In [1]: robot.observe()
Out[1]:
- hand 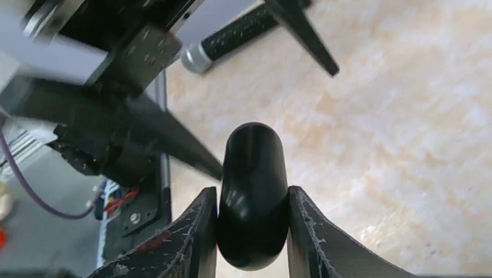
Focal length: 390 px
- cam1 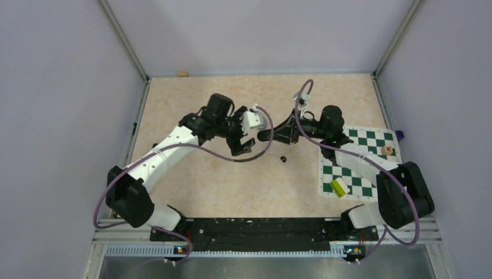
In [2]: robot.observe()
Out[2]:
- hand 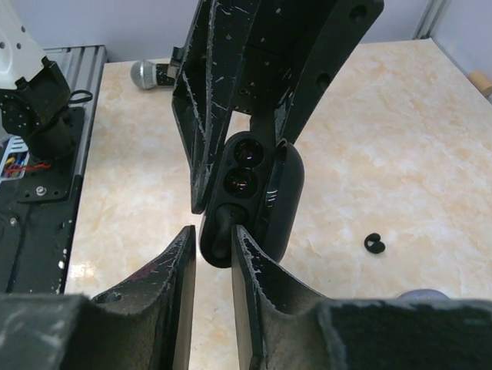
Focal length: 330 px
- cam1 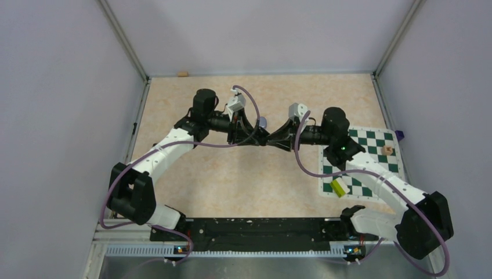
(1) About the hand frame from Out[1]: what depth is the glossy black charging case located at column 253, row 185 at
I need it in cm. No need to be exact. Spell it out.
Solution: thirteen centimetres
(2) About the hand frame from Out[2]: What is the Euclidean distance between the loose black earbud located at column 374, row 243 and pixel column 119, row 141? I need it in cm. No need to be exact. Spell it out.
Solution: forty-one centimetres
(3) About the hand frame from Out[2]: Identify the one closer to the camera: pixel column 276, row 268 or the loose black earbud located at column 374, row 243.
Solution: pixel column 276, row 268
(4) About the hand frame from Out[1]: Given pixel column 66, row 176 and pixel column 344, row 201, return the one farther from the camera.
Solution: pixel column 66, row 176
